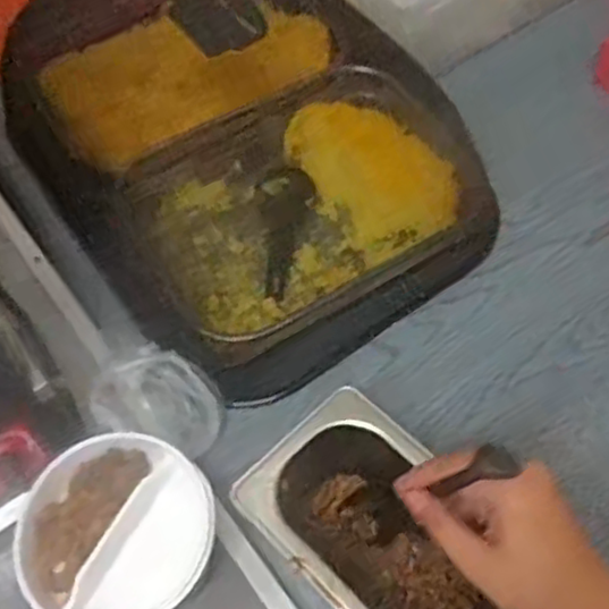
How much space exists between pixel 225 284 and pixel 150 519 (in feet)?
0.75

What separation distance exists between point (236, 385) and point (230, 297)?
8.2 cm

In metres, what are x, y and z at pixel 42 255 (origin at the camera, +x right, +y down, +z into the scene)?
(-0.239, -0.044, 0.715)

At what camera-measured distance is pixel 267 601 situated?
1.782 feet

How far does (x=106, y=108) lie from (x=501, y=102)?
0.42m

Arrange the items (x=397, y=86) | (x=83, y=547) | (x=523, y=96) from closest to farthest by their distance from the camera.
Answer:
(x=83, y=547) < (x=397, y=86) < (x=523, y=96)

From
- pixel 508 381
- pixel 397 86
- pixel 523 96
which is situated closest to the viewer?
pixel 508 381

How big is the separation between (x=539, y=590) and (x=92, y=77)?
0.62 metres

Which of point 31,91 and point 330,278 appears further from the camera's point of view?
point 31,91

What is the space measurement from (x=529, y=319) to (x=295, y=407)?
21.9 centimetres

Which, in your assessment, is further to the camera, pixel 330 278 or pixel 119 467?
pixel 330 278

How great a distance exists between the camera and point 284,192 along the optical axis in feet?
2.41

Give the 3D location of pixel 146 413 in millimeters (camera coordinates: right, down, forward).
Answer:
(-124, 86, 614)

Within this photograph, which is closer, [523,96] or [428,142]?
[428,142]

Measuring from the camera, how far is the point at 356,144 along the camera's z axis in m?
0.73

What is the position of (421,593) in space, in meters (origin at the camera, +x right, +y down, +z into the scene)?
(0.081, 0.199, 0.527)

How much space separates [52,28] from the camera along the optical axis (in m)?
0.77

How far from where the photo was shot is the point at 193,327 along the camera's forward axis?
654mm

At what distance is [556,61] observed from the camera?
0.82 m

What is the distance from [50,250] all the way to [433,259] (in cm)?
35.1

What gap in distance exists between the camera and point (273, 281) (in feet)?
2.25

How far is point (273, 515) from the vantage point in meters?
0.48

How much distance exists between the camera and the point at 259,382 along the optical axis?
0.64 metres
